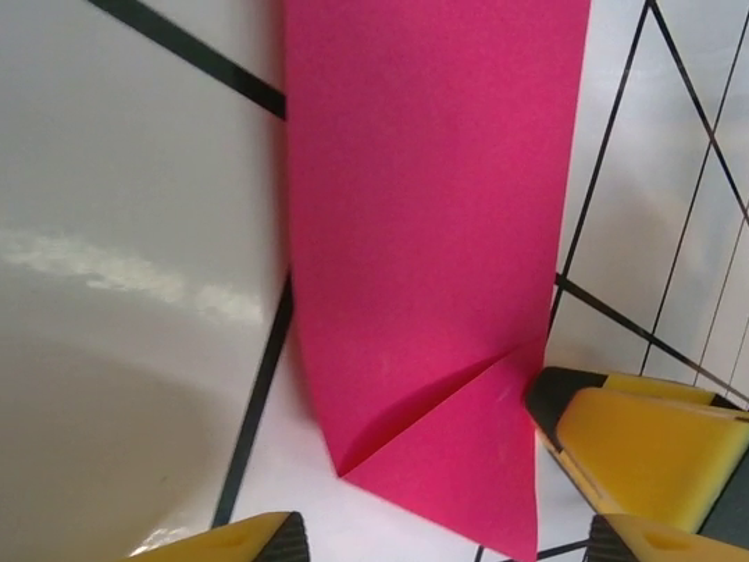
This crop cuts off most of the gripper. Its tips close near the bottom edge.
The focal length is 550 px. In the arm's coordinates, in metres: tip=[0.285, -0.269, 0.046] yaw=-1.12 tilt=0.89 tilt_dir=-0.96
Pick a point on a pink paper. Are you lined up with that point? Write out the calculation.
Pink paper: at (431, 110)
Going straight down, the gripper lands at: (311, 462)
Error right in the image ≈ 0.035 m
Error up in the image ≈ 0.071 m
Image right, in the arm's axes = (cos(yaw), sin(yaw)) = (cos(-1.12), sin(-1.12)) = (0.436, -0.900)
Image up, in the arm's axes = (-sin(yaw), cos(yaw)) = (0.900, 0.436)
Move = error right × image right + error up × image up = 0.035 × (0.436, -0.900) + 0.071 × (0.900, 0.436) = (0.079, -0.001) m
Target = tip + move = (0.285, -0.269) + (0.079, -0.001) = (0.364, -0.270) m
Distance to move = √(0.079² + (-0.001)²) = 0.079 m
Lined up (within 0.02 m)? 0.079 ≥ 0.02, so no
